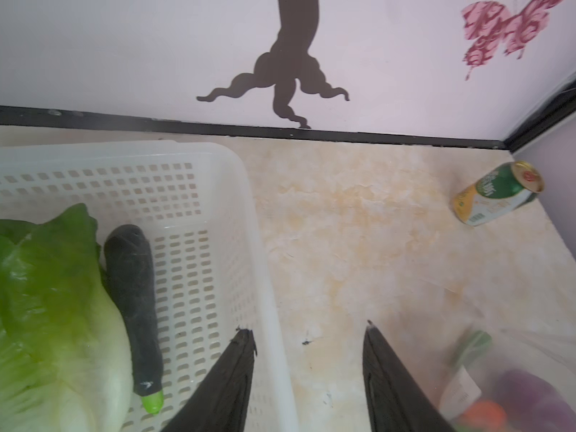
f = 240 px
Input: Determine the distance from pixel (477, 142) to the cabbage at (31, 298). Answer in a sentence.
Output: Taking depth into account, pixel (477, 142) and the cabbage at (31, 298) are 30.6 inches apart.
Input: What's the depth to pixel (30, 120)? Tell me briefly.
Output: Pixel (30, 120) lies at roughly 13.8 inches from the camera.
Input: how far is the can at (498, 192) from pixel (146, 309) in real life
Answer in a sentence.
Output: The estimated distance from the can at (498, 192) to pixel (146, 309) is 19.0 inches.
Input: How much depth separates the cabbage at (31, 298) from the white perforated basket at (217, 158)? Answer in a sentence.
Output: From the viewpoint, the white perforated basket at (217, 158) is farther than the cabbage at (31, 298) by approximately 3.0 inches.
